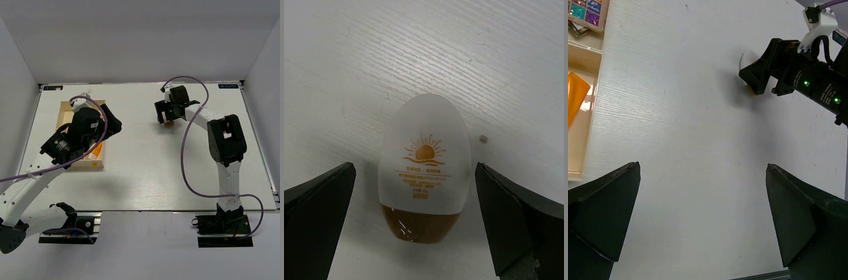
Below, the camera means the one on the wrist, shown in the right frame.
The multicolour palette at (577, 11) sits 321 mm from the gripper's fingertips.
